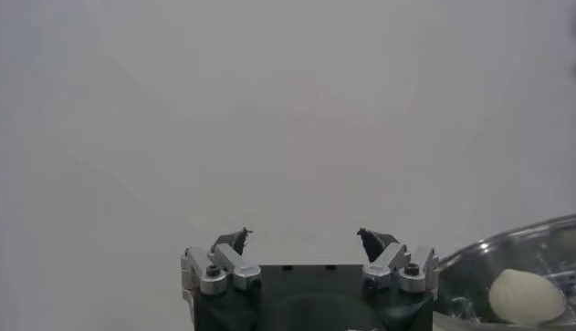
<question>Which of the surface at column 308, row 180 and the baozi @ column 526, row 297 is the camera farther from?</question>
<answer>surface at column 308, row 180</answer>
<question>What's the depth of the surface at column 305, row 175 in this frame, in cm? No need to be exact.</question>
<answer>55</answer>
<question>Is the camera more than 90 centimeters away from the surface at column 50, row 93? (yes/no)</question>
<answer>No</answer>
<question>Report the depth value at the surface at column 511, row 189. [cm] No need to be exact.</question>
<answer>58</answer>
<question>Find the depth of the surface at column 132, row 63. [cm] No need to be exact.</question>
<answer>53</answer>
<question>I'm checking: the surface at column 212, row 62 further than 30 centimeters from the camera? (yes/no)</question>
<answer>Yes</answer>
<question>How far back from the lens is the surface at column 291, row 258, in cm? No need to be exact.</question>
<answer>54</answer>
